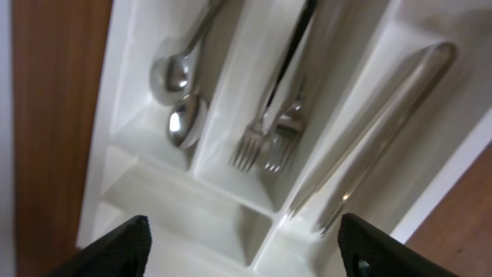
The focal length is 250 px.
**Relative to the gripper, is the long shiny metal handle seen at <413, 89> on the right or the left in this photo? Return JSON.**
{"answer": "right"}

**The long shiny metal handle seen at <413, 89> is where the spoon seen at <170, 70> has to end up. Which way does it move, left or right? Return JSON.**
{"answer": "right"}

